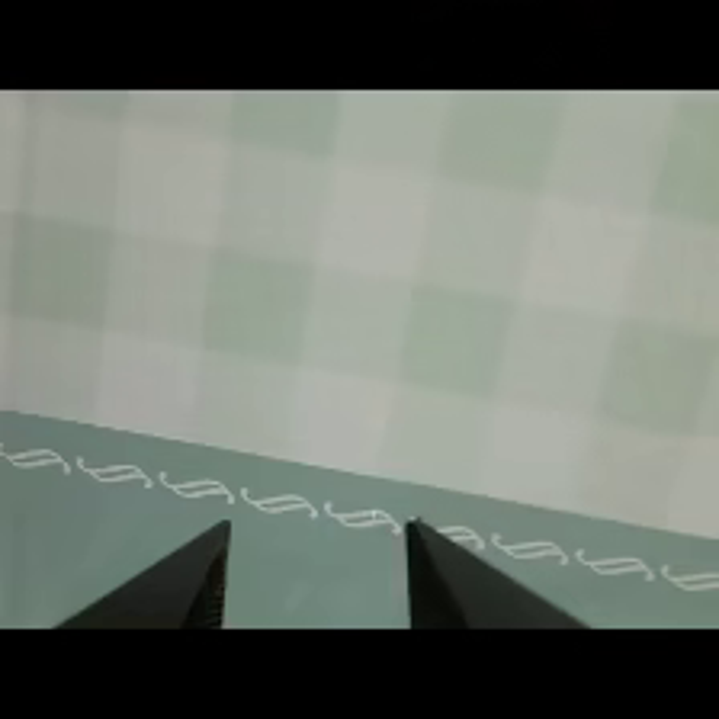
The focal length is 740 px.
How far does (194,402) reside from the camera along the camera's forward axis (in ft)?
0.98

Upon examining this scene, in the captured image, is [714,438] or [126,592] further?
[714,438]

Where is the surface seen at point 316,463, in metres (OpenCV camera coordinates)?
(0.002, 0.026, 0.302)

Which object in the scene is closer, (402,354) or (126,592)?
(126,592)

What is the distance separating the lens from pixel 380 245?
0.917 feet

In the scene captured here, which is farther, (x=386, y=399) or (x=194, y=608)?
(x=386, y=399)

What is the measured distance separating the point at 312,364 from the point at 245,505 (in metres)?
0.07

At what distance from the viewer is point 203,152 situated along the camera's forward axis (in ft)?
0.90

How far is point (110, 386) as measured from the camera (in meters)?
0.30

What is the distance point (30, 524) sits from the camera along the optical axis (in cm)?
31.6

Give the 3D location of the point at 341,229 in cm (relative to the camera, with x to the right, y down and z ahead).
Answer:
(1.1, -6.5, 27.9)

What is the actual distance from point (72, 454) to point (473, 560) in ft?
0.65

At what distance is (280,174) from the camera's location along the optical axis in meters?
0.28

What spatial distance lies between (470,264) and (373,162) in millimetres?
53

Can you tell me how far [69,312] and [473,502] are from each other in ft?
0.59

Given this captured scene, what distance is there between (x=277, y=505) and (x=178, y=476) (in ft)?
0.14

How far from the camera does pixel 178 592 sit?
0.15 m

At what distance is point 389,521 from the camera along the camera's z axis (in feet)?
1.00

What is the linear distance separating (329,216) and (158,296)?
0.07 meters

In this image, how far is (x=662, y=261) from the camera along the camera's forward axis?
27.3 centimetres

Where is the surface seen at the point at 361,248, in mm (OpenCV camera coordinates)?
(19, -58, 280)
